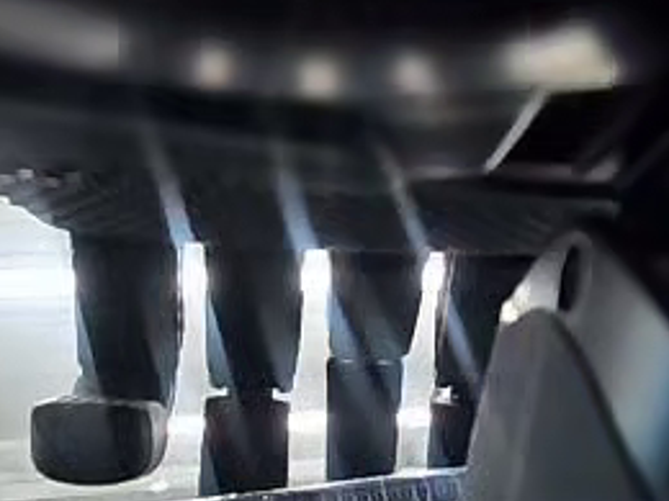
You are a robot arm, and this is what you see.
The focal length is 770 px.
The distance between the lens and the surface at (467, 499) is 2.6 inches.
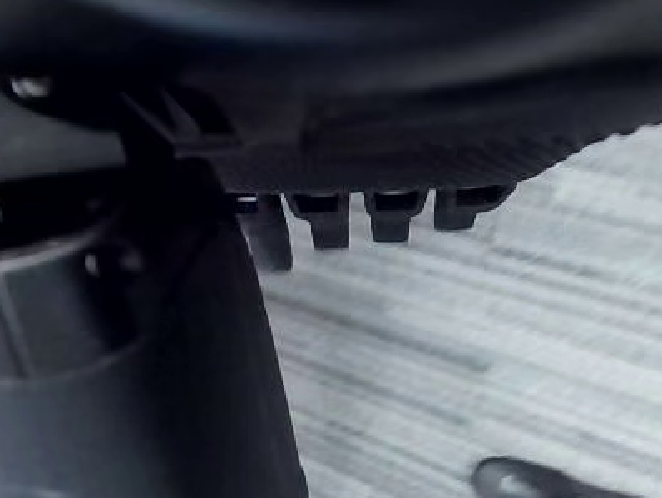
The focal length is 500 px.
The distance between the lens and the surface at (468, 320) is 22.0 inches.
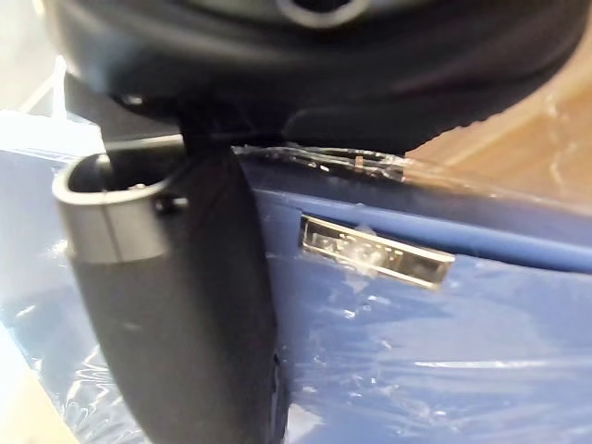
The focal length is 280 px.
The distance between the lens and the surface at (544, 324) is 2.8 inches.
